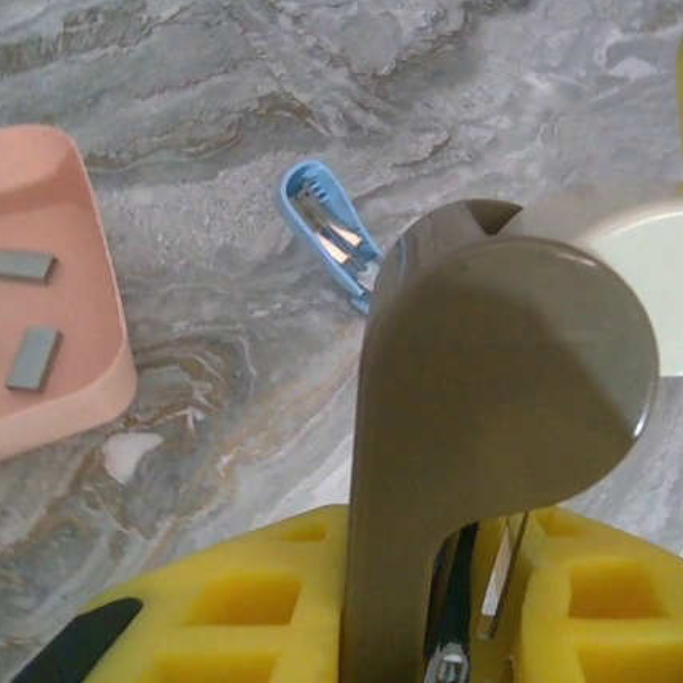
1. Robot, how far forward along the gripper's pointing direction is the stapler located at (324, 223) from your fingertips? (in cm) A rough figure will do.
For the fingertips to be even with the stapler located at (324, 223), the arm must advance 19 cm.
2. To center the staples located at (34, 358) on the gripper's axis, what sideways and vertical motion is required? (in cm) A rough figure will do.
The in-plane displacement from the gripper axis to the staples located at (34, 358) amounts to 16 cm left and 5 cm down.
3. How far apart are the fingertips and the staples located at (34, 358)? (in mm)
The Euclidean distance from the gripper fingertips to the staples located at (34, 358) is 218 mm.
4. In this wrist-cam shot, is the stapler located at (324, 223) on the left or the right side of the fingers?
From the hand's current position, the stapler located at (324, 223) is to the left.
